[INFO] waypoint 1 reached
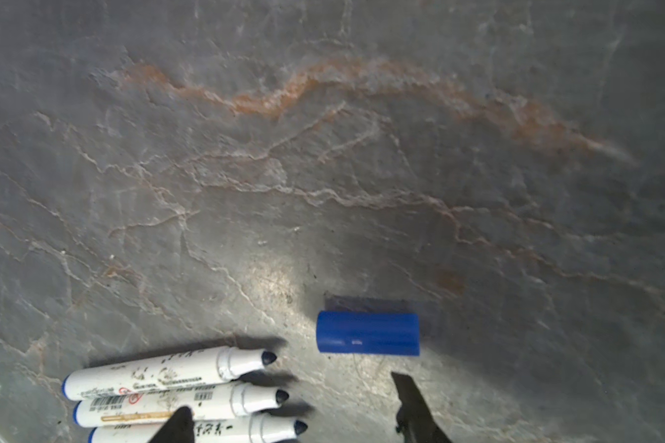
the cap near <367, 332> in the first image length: 3 centimeters
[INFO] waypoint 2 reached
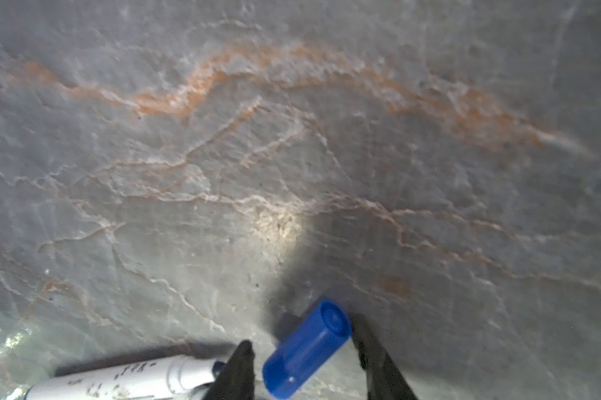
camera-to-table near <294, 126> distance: 8 centimeters
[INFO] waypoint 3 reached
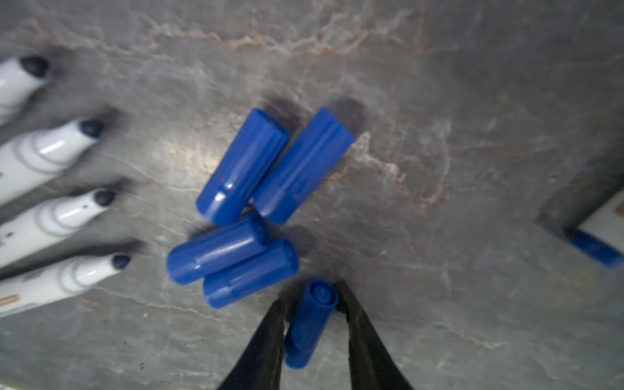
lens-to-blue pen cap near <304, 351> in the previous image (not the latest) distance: 9 centimeters
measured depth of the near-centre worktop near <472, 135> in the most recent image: 7 centimeters
